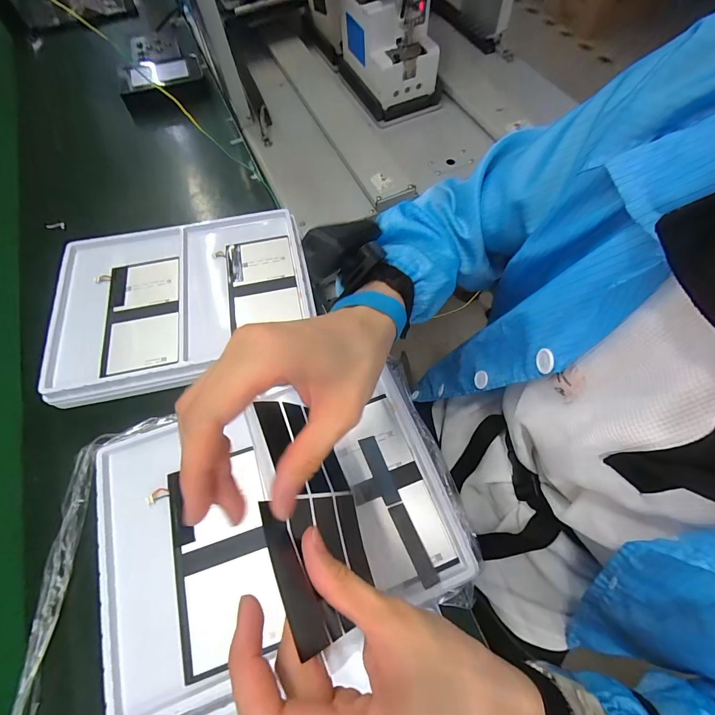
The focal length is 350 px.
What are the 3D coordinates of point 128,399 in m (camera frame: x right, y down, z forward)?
(-0.286, 0.052, 0.434)

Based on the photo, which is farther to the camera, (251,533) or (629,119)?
(251,533)

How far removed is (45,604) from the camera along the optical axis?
0.33 metres

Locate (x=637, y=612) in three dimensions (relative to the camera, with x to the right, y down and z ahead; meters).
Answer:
(0.226, 0.206, 0.281)

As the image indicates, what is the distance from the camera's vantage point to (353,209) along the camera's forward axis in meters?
0.72

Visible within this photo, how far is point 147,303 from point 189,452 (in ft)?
1.28

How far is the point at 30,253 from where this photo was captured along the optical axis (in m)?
0.55

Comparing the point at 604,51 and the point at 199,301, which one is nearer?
the point at 199,301

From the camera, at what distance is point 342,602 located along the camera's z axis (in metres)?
0.17

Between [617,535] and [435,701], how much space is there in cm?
19.8

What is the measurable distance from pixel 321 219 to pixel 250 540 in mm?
597

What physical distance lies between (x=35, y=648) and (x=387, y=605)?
367 mm

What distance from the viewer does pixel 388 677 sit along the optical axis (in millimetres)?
148

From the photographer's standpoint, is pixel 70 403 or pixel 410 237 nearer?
pixel 410 237

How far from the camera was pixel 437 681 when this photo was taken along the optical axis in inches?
5.97

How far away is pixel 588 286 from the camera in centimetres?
23.5

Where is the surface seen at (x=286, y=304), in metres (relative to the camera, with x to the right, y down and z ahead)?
(-0.094, -0.071, 0.464)

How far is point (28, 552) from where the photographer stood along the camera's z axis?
363mm

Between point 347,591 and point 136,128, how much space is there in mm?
936

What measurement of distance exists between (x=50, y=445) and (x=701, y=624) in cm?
61.8

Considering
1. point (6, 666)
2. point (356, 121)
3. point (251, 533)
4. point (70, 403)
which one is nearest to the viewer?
point (251, 533)

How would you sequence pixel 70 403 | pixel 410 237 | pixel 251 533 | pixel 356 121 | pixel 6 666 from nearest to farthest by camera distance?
1. pixel 410 237
2. pixel 251 533
3. pixel 70 403
4. pixel 6 666
5. pixel 356 121

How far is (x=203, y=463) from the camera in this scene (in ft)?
0.52
